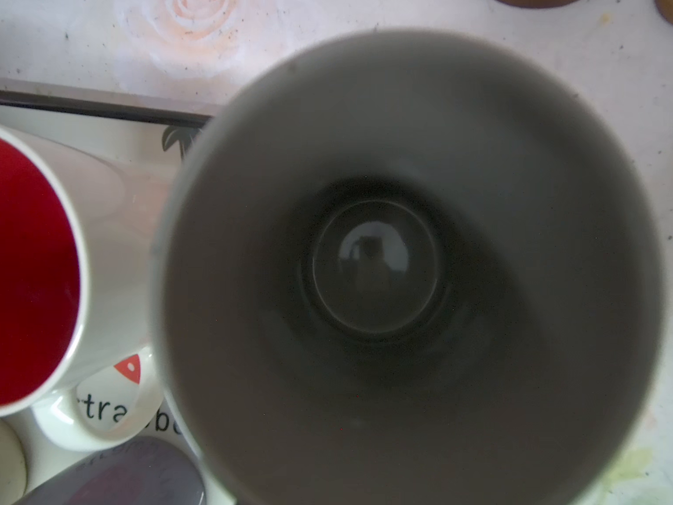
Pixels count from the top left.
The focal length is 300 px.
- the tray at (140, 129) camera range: 165 mm
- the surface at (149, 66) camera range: 175 mm
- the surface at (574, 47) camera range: 149 mm
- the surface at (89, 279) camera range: 88 mm
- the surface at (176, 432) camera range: 177 mm
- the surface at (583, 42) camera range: 148 mm
